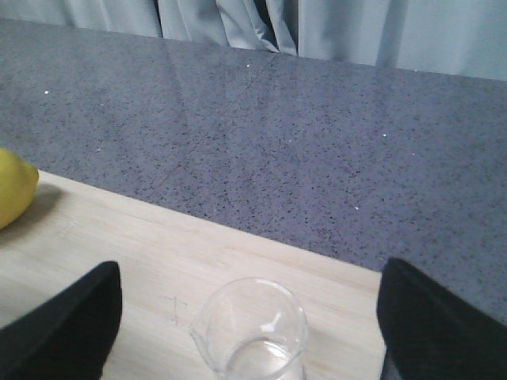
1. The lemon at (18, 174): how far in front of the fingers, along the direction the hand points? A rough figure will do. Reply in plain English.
Along the gripper's pointing direction, the lemon at (18, 174) lies ahead of the fingertips by 18 cm.
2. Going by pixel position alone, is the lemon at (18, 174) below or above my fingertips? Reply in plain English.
In the picture, the lemon at (18, 174) is above the fingertips.
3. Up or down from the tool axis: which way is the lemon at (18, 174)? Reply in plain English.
In the gripper's frame, the vertical direction toward the lemon at (18, 174) is down.
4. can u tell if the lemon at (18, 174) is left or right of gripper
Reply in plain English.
In the photo, the lemon at (18, 174) is found to the left of the gripper.
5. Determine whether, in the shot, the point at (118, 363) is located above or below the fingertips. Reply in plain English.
In the shot, the point at (118, 363) is below the fingertips.
